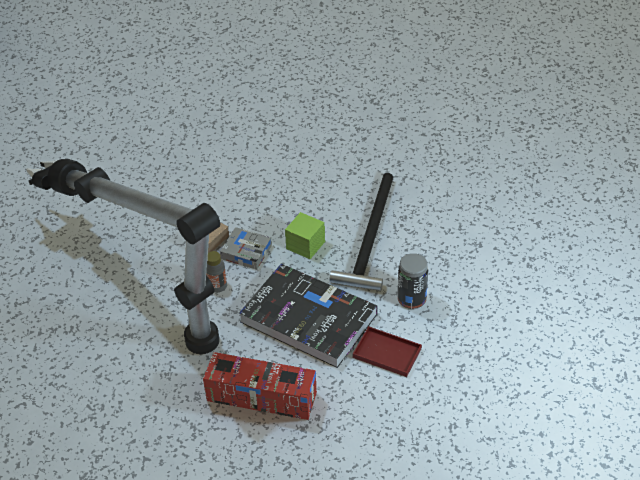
Query: Give me the range from the camera to the box at 246,248. (Unit: feet) Answer in JSON.
Result: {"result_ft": 8.1}
Query: What's the 3D distance the point at 289,373 to the jar at 412,281? (Unit: feet) Answer in JSON.
Result: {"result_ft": 1.1}
Query: How far away does the block at 305,235 sit from the point where this was shot? (Unit: feet) Answer in JSON.
Result: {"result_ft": 8.0}
Query: distance camera the point at 108,422
(Unit: feet) Answer in JSON.
Result: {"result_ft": 7.2}
Query: Taking depth into account, what's the distance between the box at 246,248 and the block at 305,235? (Unit: feet) Answer in JSON.
Result: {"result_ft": 0.4}
